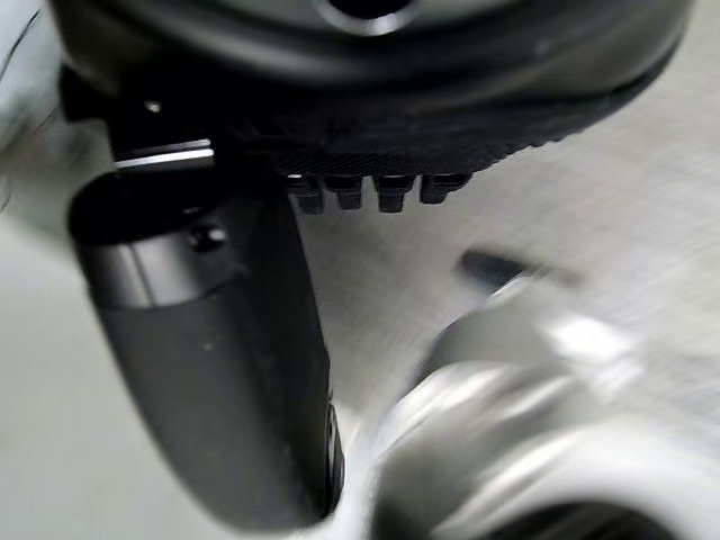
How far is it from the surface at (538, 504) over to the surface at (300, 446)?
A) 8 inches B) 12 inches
A
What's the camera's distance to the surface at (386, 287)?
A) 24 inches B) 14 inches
A
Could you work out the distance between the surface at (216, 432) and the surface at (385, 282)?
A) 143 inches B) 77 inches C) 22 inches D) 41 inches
C
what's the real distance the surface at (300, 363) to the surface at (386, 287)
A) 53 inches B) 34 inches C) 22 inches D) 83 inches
C
